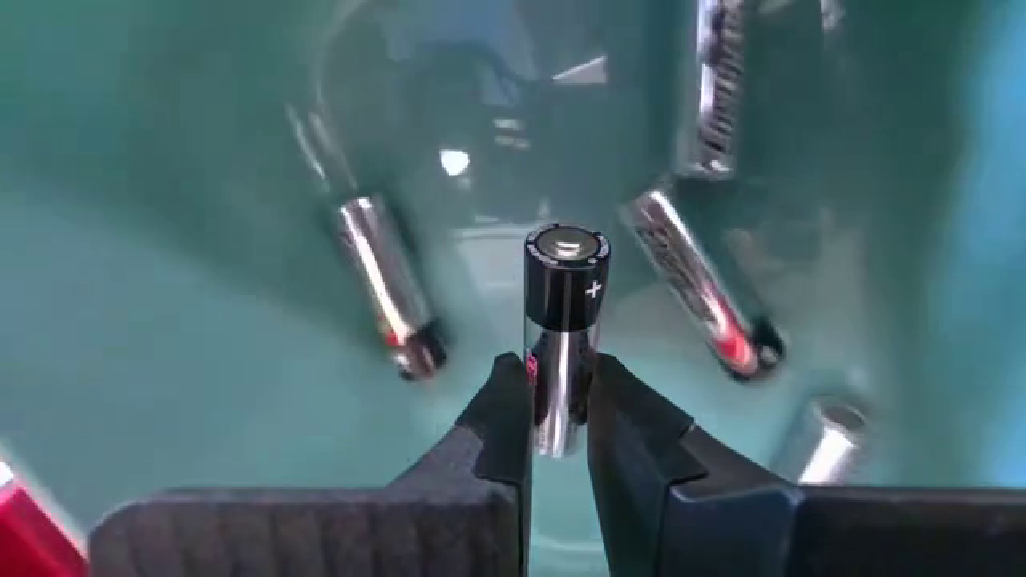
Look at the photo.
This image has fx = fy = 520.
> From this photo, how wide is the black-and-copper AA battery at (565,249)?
1.2 cm
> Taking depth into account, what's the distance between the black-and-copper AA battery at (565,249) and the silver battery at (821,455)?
9.9 cm
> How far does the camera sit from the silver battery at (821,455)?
13.3 cm
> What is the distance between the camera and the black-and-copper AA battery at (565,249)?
8.6 cm
